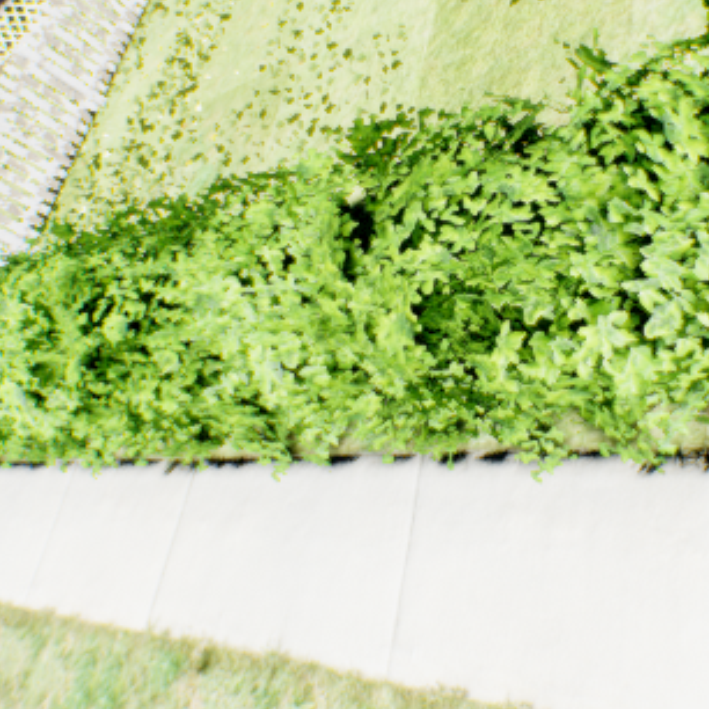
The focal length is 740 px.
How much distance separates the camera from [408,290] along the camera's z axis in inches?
101

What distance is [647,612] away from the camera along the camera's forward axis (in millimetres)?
3314

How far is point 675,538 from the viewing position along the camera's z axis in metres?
3.32

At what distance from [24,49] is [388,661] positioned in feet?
32.1

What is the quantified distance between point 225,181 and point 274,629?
2.73 metres

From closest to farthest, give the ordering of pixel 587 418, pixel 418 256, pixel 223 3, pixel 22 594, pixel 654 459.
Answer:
pixel 418 256
pixel 654 459
pixel 587 418
pixel 22 594
pixel 223 3

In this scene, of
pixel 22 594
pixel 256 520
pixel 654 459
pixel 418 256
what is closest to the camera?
pixel 418 256

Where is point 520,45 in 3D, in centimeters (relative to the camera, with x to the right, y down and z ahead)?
(131, -245, 546)

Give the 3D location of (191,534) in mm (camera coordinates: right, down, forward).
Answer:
(-1096, 1230, 5826)

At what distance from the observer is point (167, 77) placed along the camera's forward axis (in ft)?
33.1

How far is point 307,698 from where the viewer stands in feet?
14.8

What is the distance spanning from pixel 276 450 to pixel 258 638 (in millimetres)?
1111

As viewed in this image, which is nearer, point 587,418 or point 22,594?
point 587,418

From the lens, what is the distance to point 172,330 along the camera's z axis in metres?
3.91

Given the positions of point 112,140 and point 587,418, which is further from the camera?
point 112,140

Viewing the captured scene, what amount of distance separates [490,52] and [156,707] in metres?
5.21

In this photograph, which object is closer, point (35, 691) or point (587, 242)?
point (587, 242)

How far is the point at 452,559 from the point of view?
415 cm

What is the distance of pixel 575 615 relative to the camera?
11.7 feet

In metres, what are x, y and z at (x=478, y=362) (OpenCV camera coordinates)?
(0.55, 0.02, 3.14)

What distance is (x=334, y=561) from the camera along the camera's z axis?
475cm

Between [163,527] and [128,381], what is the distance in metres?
1.96

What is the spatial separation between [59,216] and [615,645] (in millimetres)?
9397
